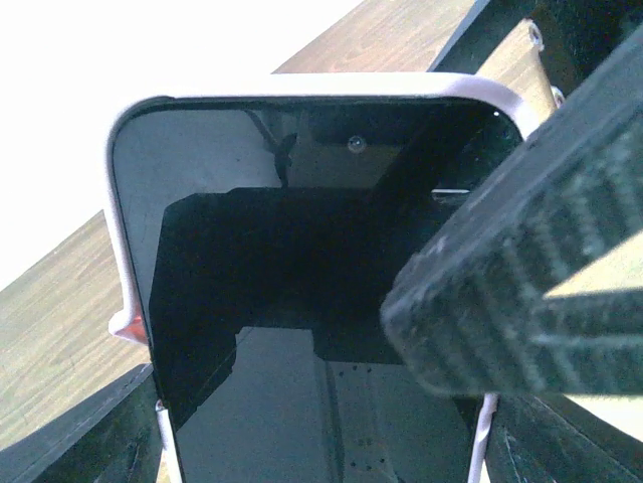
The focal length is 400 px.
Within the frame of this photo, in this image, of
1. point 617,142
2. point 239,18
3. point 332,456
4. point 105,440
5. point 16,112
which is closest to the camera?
point 617,142

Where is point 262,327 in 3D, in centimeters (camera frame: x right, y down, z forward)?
(-1.1, 1.6, 7.5)

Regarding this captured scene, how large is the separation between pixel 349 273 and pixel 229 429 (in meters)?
0.045

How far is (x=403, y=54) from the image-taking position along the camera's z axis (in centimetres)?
47.7

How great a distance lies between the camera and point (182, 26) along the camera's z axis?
42.8 centimetres

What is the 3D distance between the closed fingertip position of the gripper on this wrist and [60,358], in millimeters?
418

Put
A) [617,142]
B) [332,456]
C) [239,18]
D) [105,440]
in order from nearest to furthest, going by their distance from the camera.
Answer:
[617,142]
[105,440]
[332,456]
[239,18]

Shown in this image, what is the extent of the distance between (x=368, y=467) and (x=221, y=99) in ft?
0.266

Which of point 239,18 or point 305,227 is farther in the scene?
point 239,18

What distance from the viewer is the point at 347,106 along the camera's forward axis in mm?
60

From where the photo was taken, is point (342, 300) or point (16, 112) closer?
point (342, 300)

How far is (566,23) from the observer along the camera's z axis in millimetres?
94

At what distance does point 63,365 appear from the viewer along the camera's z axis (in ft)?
1.312

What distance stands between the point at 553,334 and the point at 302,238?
0.039m

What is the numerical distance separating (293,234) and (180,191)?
2.1 cm

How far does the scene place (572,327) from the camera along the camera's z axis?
45 mm

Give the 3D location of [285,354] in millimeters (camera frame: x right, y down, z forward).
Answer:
(-7, 21, 77)

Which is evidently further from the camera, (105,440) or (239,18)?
(239,18)

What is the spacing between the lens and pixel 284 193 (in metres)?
0.066

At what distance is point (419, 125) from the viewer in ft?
0.199

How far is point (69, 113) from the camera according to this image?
40.8 centimetres

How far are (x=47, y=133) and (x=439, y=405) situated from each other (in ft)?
1.556

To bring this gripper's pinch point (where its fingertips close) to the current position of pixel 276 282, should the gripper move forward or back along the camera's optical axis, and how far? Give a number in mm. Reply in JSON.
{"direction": "back", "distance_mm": 24}

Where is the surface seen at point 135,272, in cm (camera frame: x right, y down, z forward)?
(-3.5, 0.5, 7.3)

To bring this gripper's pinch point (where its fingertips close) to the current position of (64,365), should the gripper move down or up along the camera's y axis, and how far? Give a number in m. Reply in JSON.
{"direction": "down", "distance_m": 0.089}

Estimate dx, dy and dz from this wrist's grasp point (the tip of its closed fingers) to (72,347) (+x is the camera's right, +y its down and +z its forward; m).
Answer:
(-0.258, 0.072, 0.311)

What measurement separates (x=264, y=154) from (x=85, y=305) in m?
0.442
